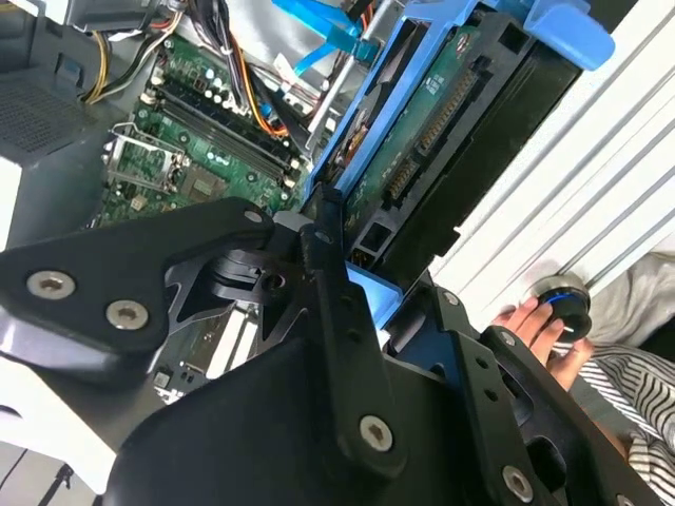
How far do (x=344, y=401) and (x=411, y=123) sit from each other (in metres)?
0.09

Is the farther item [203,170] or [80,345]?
[203,170]

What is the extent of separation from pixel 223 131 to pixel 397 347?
0.32m

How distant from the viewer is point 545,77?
0.343ft

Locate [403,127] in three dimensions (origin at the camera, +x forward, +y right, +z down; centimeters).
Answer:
(13.2, 2.1, -3.9)

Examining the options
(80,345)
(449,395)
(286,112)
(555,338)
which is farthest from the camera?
(555,338)

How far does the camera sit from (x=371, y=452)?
0.205 feet

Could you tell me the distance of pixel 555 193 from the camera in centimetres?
43.4

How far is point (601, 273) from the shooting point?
18.80 inches

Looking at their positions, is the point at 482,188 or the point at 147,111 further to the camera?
the point at 147,111

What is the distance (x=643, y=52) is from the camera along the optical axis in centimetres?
36.2

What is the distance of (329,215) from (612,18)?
182 mm

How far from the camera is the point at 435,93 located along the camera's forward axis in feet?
0.39

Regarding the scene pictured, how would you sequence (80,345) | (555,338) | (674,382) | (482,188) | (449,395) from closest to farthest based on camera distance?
(80,345) → (449,395) → (482,188) → (555,338) → (674,382)

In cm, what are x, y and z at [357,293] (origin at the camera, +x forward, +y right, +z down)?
(9.9, 0.5, 1.0)

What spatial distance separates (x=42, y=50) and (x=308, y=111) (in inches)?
10.32

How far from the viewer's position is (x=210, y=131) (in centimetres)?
39.2

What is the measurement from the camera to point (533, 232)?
0.46 metres

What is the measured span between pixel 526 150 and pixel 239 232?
38.8cm

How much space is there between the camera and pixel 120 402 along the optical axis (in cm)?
6.8

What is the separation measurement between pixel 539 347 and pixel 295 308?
436 millimetres

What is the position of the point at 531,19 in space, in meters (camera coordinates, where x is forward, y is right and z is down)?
(0.099, 0.047, -0.055)
